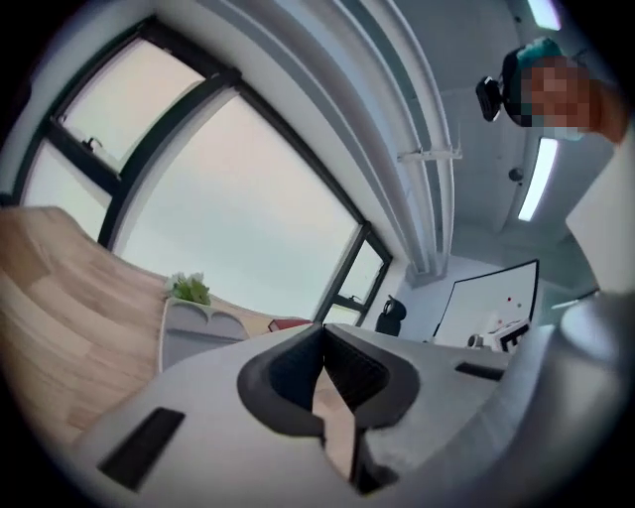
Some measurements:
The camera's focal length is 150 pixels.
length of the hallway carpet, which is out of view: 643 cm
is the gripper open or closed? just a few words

it looks partly open

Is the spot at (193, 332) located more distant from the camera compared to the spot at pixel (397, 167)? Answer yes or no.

no

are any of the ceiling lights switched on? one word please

yes

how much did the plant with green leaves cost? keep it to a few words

can't tell from the photo

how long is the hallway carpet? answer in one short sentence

the hallway carpet is 643 cm long.

